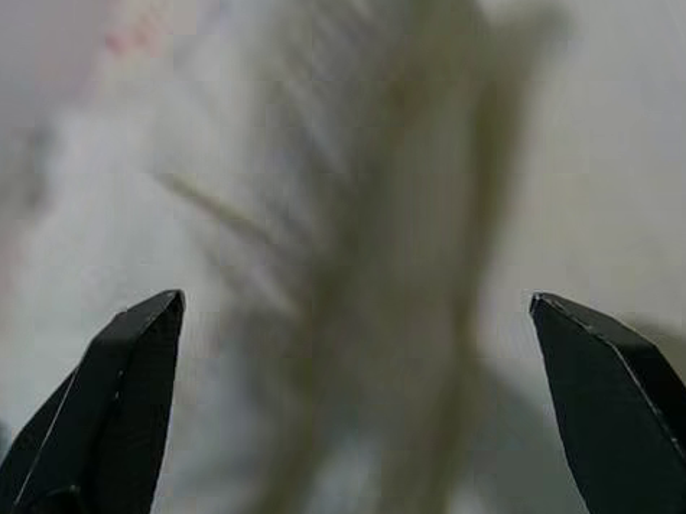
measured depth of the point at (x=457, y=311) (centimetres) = 17.0
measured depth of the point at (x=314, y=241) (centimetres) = 13.1
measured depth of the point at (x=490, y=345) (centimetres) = 16.3
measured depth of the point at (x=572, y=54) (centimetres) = 18.5
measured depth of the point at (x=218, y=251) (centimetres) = 12.4
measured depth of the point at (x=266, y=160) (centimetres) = 12.9
